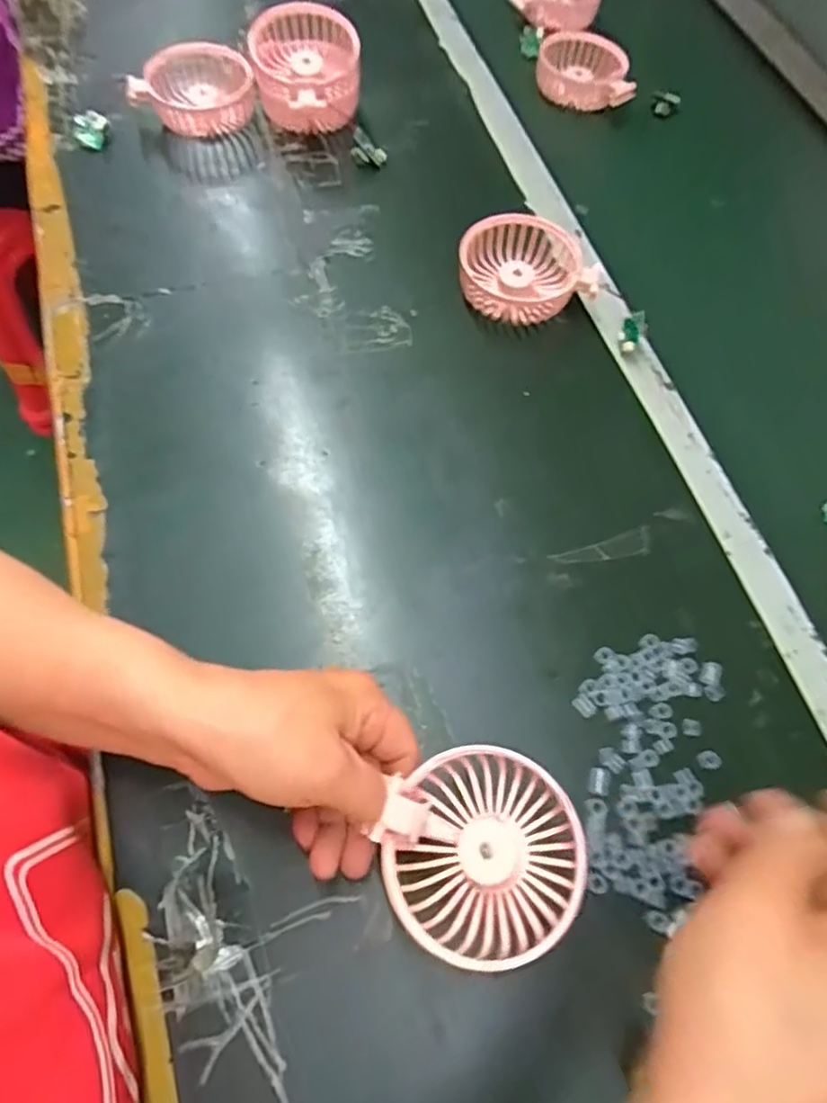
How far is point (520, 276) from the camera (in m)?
0.47
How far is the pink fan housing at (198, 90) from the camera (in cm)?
56.4
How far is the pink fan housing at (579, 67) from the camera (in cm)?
64.5
